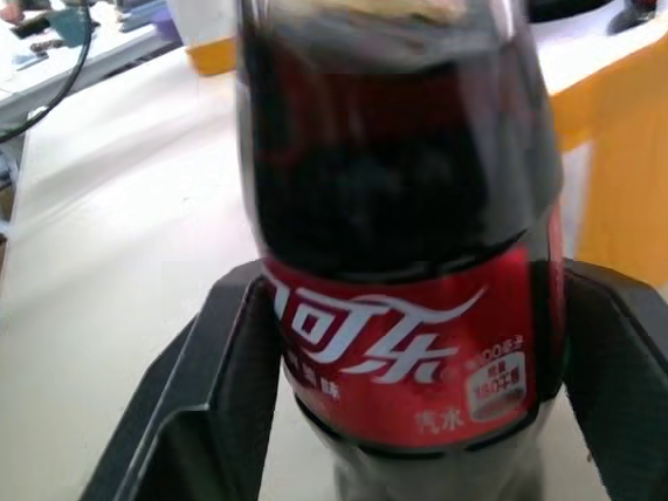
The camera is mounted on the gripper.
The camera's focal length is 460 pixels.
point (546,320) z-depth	6.9 cm
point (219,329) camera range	6.9 cm
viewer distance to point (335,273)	6.3 cm
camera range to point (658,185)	12.9 cm
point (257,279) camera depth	7.9 cm
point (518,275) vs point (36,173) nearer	point (518,275)
